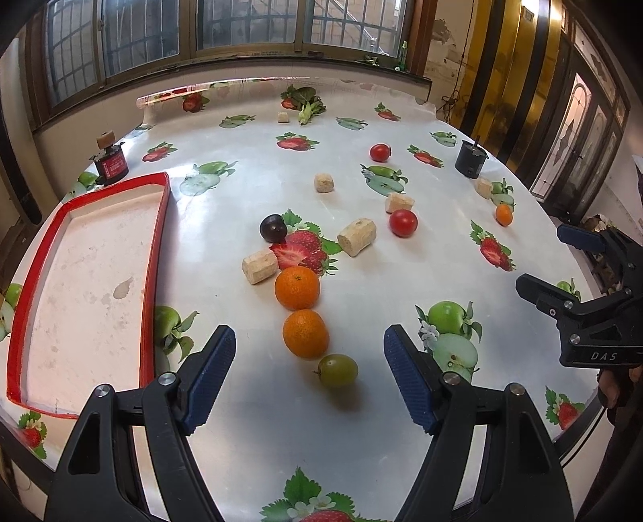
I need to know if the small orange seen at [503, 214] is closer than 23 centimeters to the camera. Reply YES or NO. NO
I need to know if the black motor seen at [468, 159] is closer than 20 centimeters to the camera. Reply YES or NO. NO
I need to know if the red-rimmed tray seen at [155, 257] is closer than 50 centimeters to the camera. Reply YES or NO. YES
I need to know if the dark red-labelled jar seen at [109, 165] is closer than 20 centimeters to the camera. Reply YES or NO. NO
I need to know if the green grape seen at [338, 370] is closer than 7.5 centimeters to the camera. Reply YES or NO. NO
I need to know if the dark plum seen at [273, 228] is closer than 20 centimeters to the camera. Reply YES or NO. NO
